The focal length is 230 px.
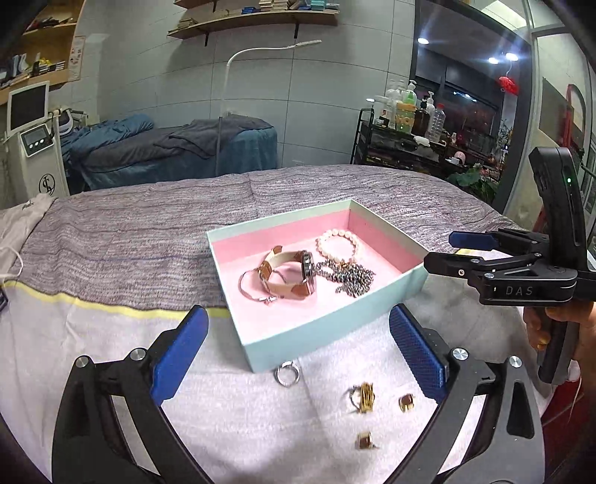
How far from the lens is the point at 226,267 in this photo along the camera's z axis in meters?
0.257

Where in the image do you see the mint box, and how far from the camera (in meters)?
(327,331), 0.164 meters

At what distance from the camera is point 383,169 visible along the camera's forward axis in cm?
57.5

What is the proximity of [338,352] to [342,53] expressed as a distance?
1.518m

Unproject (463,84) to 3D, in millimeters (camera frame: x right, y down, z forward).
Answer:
(3308, -3095, 2809)

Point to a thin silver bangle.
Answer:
[254, 290]

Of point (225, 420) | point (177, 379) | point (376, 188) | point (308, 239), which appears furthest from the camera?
point (376, 188)

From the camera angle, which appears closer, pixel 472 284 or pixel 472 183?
pixel 472 284

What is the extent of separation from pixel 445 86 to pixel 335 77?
12.468 ft

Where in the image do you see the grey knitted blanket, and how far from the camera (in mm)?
(148, 231), 301 mm

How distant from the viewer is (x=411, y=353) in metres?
0.081

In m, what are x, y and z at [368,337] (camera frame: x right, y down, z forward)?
(0.063, 0.086, 0.183)

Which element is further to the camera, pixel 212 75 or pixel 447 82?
pixel 447 82

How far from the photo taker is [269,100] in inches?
50.92

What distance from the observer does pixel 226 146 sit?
2.836 feet

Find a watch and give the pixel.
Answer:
[293,272]

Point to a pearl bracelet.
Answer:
(337, 243)

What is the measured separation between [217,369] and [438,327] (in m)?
0.206

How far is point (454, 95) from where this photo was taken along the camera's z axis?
3009 mm

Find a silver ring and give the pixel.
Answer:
[288, 373]

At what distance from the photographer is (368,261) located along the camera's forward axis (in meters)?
0.274

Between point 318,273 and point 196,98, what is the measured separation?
68.78 inches

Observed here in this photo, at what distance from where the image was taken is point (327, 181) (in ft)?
1.553
